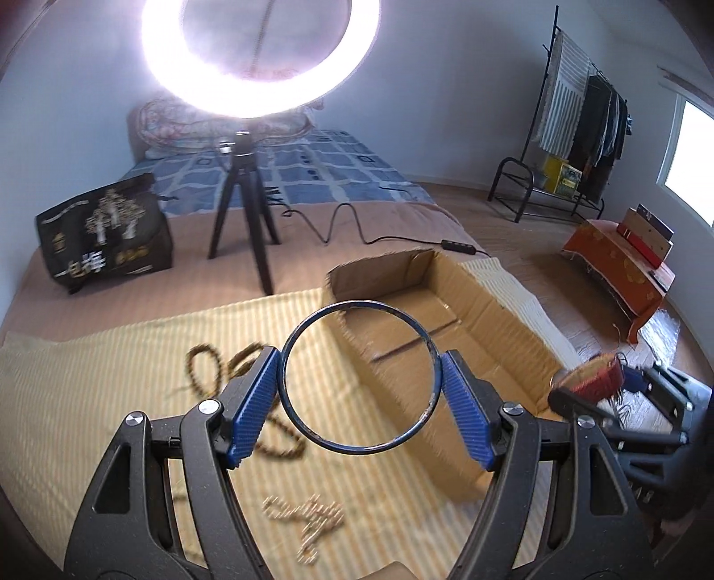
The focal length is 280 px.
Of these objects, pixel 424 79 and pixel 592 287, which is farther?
pixel 424 79

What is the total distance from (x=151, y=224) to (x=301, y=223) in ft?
0.862

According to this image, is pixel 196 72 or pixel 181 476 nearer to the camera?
pixel 181 476

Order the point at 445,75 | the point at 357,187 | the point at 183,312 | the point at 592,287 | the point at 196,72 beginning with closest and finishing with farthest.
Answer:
the point at 196,72 < the point at 183,312 < the point at 357,187 < the point at 592,287 < the point at 445,75

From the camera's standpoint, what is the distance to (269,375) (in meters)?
0.100

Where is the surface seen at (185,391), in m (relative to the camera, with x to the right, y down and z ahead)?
(-0.167, 0.106, 0.214)

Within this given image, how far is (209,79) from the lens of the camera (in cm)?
18.7

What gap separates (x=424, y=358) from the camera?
28.7cm

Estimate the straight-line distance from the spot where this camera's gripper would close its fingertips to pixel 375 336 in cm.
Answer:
17.1

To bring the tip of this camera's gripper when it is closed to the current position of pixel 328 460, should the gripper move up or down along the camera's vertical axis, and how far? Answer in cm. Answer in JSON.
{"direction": "down", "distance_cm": 11.4}

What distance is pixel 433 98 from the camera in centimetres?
143.4

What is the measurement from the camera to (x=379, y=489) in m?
0.180

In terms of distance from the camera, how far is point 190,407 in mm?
203

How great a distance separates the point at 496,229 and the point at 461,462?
4.899 ft

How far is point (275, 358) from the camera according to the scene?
0.357 feet

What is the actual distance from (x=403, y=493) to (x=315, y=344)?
0.176 m

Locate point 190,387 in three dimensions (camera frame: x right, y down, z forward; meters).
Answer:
(-0.163, 0.103, 0.218)

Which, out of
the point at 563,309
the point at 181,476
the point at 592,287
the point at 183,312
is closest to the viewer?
the point at 181,476

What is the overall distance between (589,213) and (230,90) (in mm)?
3409

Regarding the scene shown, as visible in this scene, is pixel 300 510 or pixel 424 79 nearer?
pixel 300 510

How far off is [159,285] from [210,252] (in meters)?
0.095

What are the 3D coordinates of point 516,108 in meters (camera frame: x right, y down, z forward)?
(1.234, -1.349, 1.557)

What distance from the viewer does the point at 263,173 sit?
709 millimetres

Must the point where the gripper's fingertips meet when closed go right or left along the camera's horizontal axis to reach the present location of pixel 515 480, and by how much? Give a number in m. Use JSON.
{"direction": "right", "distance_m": 0.037}

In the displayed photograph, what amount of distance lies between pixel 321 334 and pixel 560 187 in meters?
2.221

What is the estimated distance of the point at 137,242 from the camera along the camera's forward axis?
11.30 inches

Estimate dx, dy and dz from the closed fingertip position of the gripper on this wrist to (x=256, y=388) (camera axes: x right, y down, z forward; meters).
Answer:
(-0.035, 0.002, -0.045)
